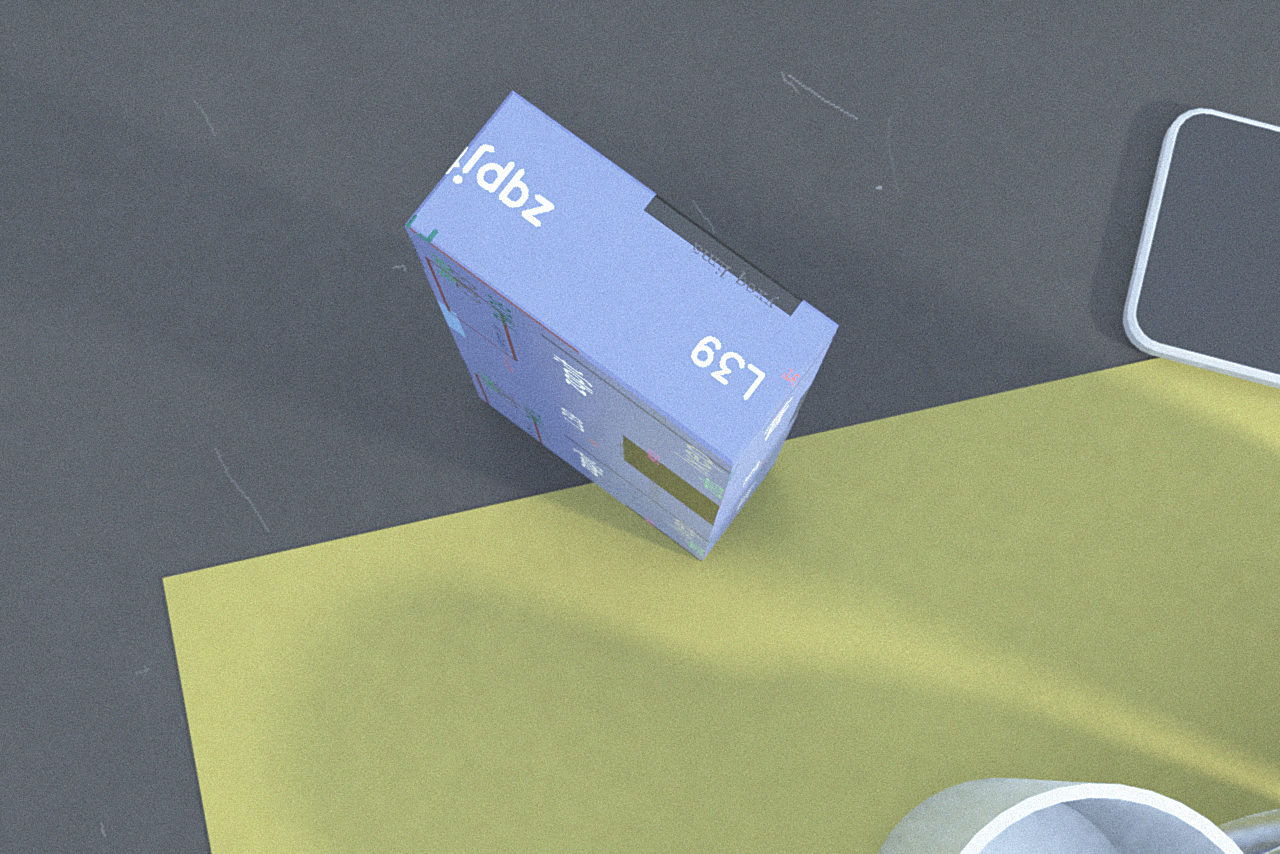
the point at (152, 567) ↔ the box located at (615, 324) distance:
223 mm
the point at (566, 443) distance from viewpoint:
488 mm
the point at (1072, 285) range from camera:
536 mm
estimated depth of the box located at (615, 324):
353 mm
